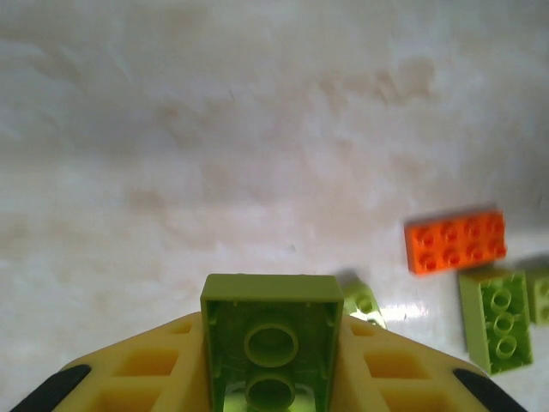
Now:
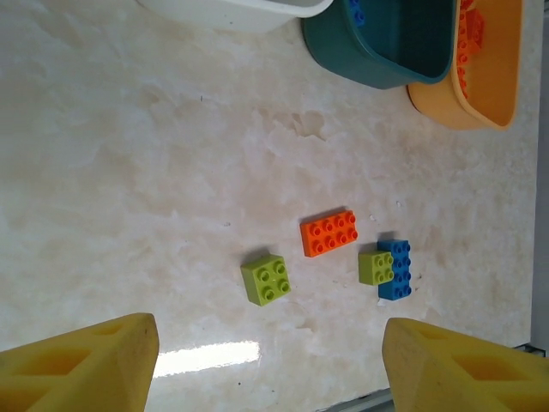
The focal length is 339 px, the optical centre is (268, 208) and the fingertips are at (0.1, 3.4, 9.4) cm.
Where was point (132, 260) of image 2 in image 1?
[180, 304]
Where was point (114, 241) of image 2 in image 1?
[156, 287]
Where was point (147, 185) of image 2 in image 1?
[181, 218]
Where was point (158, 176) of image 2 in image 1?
[192, 204]
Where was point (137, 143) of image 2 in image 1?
[161, 172]
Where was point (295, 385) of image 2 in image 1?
out of view
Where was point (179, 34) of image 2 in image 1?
[191, 16]
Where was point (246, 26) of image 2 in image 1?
out of view
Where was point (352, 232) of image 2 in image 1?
[496, 244]
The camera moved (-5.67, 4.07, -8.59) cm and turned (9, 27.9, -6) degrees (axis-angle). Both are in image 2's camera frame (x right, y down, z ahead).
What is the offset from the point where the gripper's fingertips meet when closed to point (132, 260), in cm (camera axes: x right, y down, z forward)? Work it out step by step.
Same point in image 1: (180, 304)
Lens distortion: small
Without the rotation = (180, 304) rotated by (-9, -27.9, 6) degrees = (-78, 385)
Parallax in x = -78 - 132 = -210 px
Pixels from centre = -78 - 268 = -346 px
Depth = (focal length * move right - pixels from centre * move ahead) / parallax = (339 * (-5.67) - (-346) * (-8.59)) / (-210) = (-1922.13 - 2972.14) / (-210) = -4894.27 / (-210) = 23.3 cm
Right of the camera = (x - centre x) * depth / focal length = (132 - 268) * 23.3 / 339 = -9.3 cm
Down from the camera = (y - centre y) * depth / focal length = (260 - 208) * 23.3 / 339 = 3.6 cm
Offset = (right, down, depth) - fingertips = (-9.3, 3.6, 23.3) - (0.1, 3.4, 9.4) = (-9.4, 0.2, 13.9) cm
Would the fingertips close on that exact spot? no
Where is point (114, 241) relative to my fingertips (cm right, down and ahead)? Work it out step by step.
Same point in image 1: (156, 287)
Lens distortion: small
Without the rotation = (156, 287) rotated by (-9, -27.9, 6) degrees = (-120, 362)
Parallax in x = -120 - 114 = -234 px
Pixels from centre = -120 - 268 = -388 px
Depth = (focal length * move right - pixels from centre * move ahead) / parallax = (339 * (-5.67) - (-388) * (-8.59)) / (-234) = (-1922.13 - 3332.92) / (-234) = -5255.05 / (-234) = 22.5 cm
Right of the camera = (x - centre x) * depth / focal length = (114 - 268) * 22.5 / 339 = -10.2 cm
Down from the camera = (y - centre y) * depth / focal length = (241 - 208) * 22.5 / 339 = 2.2 cm
Offset = (right, down, depth) - fingertips = (-10.2, 2.2, 22.5) - (0.1, 3.4, 9.4) = (-10.3, -1.2, 13.1) cm
Would the fingertips close on that exact spot? no
